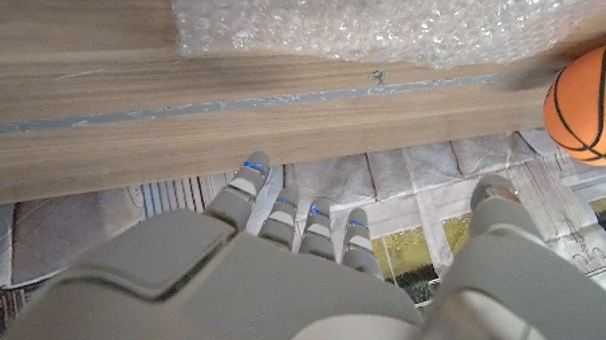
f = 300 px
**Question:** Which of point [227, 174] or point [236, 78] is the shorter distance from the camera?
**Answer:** point [236, 78]

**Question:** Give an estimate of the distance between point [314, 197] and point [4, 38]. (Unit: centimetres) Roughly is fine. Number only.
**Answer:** 43

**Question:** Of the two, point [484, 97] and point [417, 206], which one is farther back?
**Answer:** point [417, 206]

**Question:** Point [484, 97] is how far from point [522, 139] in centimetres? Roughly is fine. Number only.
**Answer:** 32

